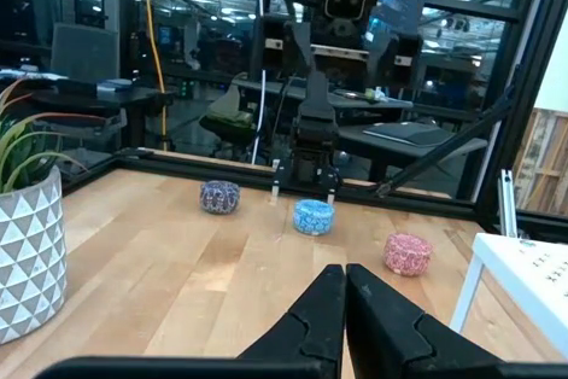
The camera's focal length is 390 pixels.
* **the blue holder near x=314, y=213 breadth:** 59 millimetres.
